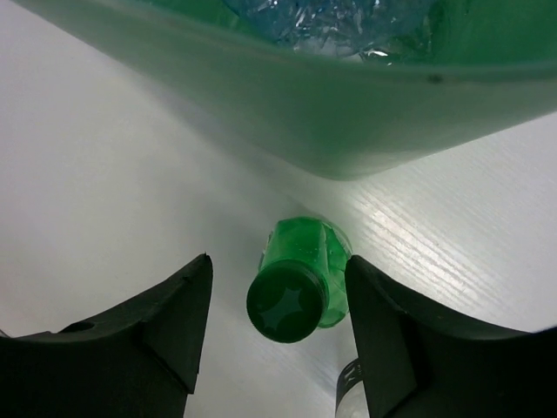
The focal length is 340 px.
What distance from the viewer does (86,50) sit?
0.309m

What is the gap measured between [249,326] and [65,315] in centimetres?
17.5

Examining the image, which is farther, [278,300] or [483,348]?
[278,300]

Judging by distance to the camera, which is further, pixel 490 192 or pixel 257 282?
pixel 490 192

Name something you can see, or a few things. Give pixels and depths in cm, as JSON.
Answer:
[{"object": "green cap", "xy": [300, 282], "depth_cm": 12.4}]

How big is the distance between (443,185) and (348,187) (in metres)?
0.073

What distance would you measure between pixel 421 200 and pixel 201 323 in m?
0.204

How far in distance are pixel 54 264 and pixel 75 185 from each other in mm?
76

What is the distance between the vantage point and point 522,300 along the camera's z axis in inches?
10.14

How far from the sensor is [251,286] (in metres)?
0.129

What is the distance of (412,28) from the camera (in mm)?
263

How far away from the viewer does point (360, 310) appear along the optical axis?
12.0 centimetres

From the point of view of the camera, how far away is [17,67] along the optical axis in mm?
320

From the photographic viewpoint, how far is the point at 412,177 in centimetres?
26.8

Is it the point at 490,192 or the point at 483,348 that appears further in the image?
the point at 490,192

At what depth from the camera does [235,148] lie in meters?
0.289

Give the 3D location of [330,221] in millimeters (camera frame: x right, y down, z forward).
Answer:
(37, 7, 278)

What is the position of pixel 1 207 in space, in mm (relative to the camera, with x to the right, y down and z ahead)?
(-271, -5, 324)
